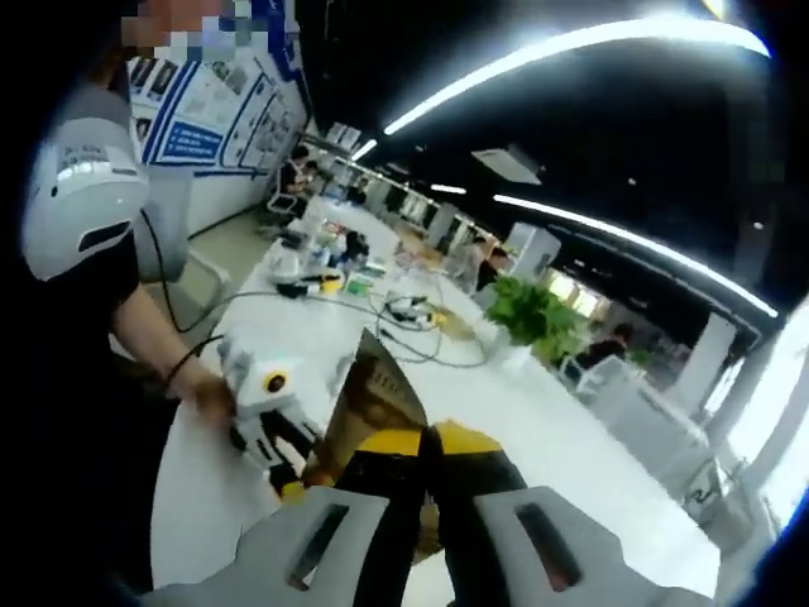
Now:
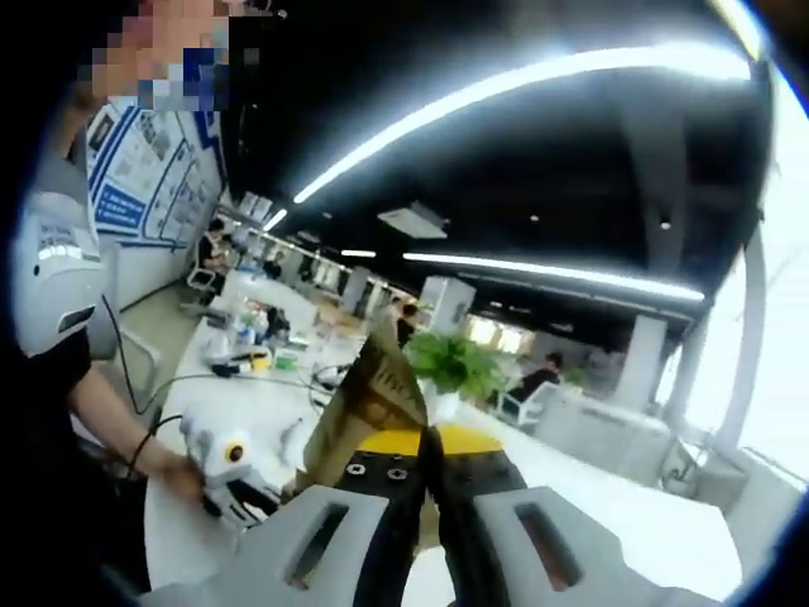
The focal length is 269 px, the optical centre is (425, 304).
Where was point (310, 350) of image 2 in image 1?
[386, 278]
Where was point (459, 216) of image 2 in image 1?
[555, 166]
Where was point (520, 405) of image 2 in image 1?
[582, 372]
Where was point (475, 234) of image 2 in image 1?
[570, 187]
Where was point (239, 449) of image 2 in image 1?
[280, 379]
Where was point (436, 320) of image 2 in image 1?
[519, 268]
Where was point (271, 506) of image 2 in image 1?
[304, 445]
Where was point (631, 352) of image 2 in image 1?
[697, 349]
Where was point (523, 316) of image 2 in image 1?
[604, 281]
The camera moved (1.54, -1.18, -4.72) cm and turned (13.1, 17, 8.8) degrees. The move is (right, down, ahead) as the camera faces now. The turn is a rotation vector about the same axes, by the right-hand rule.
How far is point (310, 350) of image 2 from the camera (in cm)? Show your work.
Same point in image 1: (386, 278)
Lens distortion: too large to triangulate
Estimated depth ≈ 110.8 cm
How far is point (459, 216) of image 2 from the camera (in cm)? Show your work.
Same point in image 1: (555, 166)
Lens distortion: too large to triangulate
Estimated depth ≈ 377.2 cm
